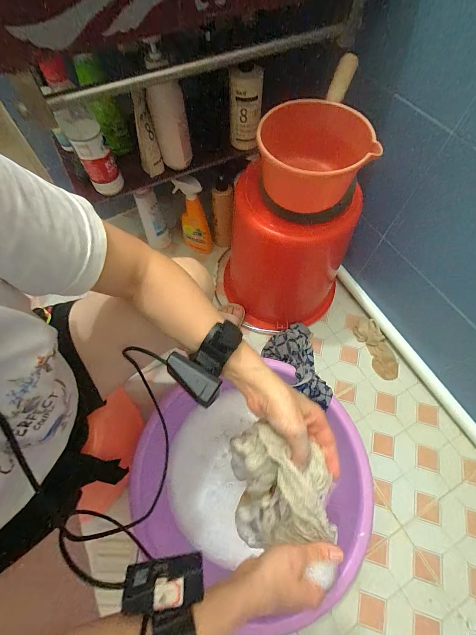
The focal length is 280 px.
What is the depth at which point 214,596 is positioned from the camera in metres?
0.267

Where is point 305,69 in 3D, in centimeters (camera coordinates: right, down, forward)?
(13.9, -50.9, 57.8)

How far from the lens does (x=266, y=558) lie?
0.289 metres

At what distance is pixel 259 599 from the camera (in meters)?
0.266

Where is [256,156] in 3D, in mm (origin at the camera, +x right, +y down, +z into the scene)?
(47, -416, 731)

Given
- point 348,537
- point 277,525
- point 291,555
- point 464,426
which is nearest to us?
point 291,555

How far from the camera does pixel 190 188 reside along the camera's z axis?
76.2 centimetres

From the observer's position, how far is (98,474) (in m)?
0.481

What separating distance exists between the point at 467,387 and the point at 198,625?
0.807 metres

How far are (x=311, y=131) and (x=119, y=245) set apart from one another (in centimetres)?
43.8

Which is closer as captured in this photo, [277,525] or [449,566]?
[277,525]

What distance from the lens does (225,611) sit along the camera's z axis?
0.259 metres

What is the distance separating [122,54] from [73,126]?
180 mm

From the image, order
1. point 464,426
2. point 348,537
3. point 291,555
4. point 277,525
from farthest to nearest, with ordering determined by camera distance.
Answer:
point 464,426, point 348,537, point 277,525, point 291,555

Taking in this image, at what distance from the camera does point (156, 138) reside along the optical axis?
609mm

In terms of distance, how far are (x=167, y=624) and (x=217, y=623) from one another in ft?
0.145

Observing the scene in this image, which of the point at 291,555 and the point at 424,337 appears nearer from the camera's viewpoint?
the point at 291,555

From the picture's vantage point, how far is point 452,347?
74.2cm

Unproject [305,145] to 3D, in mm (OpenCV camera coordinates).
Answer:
(131, -335, 549)

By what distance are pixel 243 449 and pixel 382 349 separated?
62.3 cm

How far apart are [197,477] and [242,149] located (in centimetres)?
80.2

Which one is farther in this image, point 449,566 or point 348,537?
point 449,566

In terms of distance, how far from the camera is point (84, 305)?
1.353 feet
